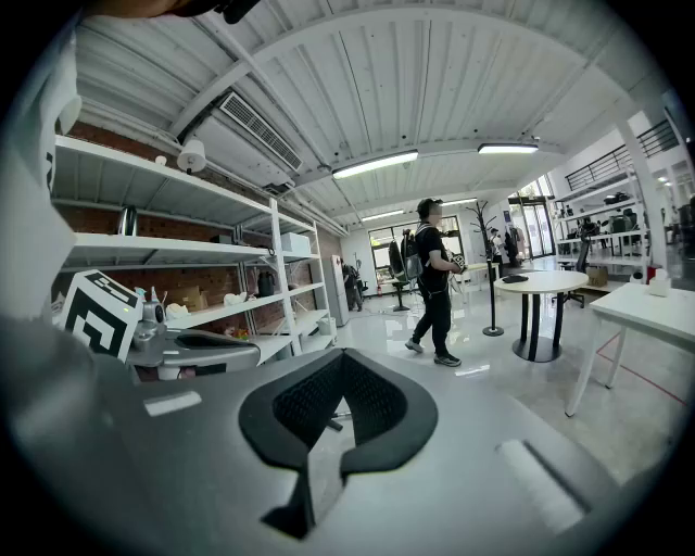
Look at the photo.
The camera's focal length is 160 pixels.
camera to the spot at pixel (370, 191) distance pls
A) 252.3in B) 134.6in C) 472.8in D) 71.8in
B

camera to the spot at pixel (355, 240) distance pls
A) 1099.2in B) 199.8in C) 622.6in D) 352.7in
B

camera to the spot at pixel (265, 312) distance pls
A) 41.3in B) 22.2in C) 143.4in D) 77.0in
D

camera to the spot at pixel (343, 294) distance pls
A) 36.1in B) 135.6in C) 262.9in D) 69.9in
B

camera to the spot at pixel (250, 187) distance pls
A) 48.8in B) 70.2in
B

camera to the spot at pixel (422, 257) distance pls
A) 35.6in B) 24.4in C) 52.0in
C

